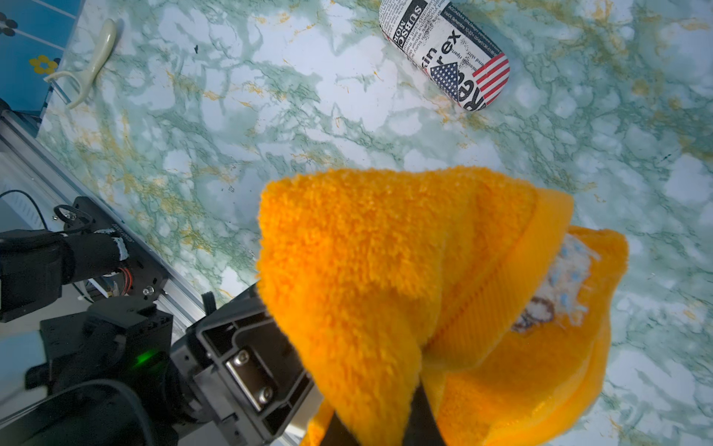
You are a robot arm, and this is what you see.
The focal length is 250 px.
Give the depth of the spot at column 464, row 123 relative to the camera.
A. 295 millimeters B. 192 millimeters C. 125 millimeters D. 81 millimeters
A

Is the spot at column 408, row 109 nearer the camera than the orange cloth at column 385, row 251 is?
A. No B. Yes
A

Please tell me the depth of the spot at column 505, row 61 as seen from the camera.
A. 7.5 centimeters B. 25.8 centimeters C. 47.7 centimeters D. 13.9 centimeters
B

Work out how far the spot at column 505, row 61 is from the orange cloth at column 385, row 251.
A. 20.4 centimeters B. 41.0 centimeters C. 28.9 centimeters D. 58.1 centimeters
C

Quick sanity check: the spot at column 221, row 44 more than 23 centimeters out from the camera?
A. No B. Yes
B

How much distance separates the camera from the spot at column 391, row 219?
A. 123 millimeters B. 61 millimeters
B

